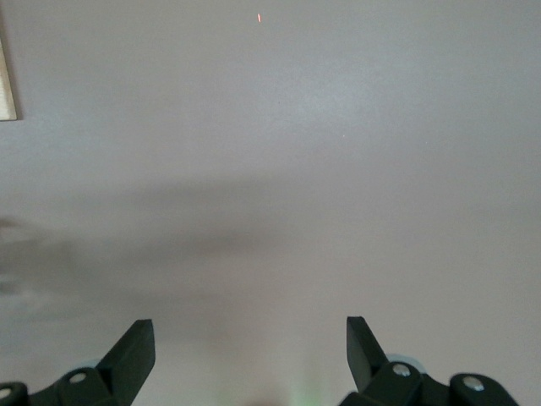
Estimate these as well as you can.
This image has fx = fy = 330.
Which has the larger depth value, the spot at pixel <112, 370> or the spot at pixel <272, 288>? Reply in plain English.
That's the spot at pixel <272, 288>.
Distance of the spot at pixel <210, 310> from the lens? Reply in plain English.
Maybe 62.3 centimetres.
Depth reading at the spot at pixel <164, 186>? Reply in plain English.
57.5 centimetres.
What depth would a depth sensor at the camera report for the spot at pixel <213, 57>? Reply in plain English.
That's 52.9 centimetres.
